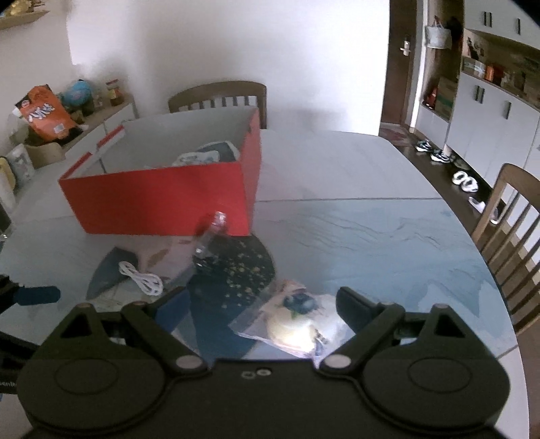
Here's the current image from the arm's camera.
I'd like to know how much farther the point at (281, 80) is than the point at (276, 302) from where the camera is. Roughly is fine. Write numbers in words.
Eighty-one centimetres.

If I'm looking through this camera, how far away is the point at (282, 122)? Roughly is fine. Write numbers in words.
One hundred eighteen centimetres.

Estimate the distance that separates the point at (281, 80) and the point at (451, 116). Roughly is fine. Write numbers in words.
One hundred eighty-nine centimetres.

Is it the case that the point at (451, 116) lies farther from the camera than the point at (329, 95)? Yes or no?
Yes.

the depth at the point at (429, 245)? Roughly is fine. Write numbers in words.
Twenty-nine centimetres.

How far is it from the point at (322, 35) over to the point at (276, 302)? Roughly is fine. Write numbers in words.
One hundred seventeen centimetres.

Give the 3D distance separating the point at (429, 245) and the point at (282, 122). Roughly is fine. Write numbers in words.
One hundred six centimetres.

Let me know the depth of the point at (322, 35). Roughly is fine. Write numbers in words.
Eighty-six centimetres.

